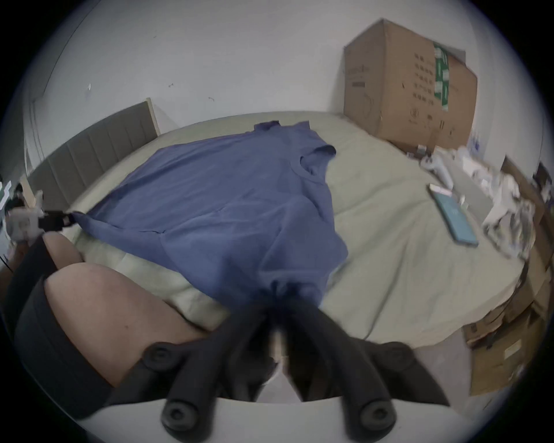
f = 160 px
The distance from the camera to pixel (329, 238) is 15 centimetres.
Of pixel (405, 306) and pixel (321, 146), nearest the camera position is pixel (405, 306).
The z-distance from the camera to pixel (370, 260) is 14 centimetres.
The camera's distance to pixel (347, 191) comes out to 21 centimetres.
The picture puts pixel (382, 207) at a depth of 19 centimetres.
The depth of pixel (405, 291) is 11 centimetres.
